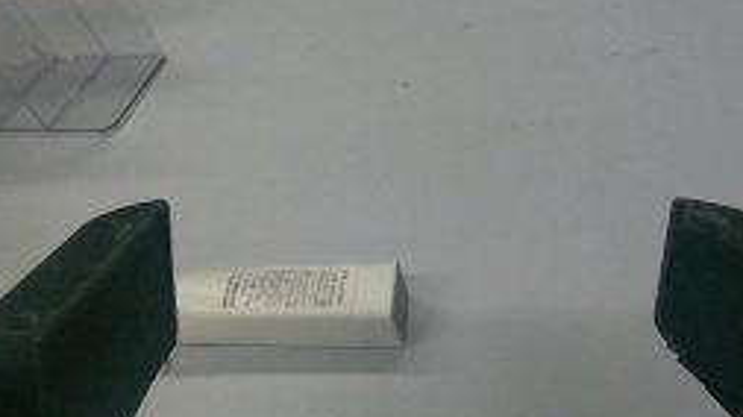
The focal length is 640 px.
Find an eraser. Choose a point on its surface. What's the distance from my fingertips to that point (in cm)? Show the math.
Where the fingertips would meet: at (407, 233), depth ≈ 11.2 cm
Eraser: at (303, 306), depth ≈ 18.4 cm
Ahead = object depth - fingertip depth = 18.4 - 11.2 = 7.2 cm
Right of the fingertips ≈ -2.4 cm
Down from the fingertips ≈ 2.6 cm
Total distance = √(ahead² + right² + down²) = √(7.2² + (-2.4)² + 2.6²) = 8.0 cm
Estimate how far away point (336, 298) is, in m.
0.18
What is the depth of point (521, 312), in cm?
18.7
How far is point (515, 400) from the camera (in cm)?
17.1
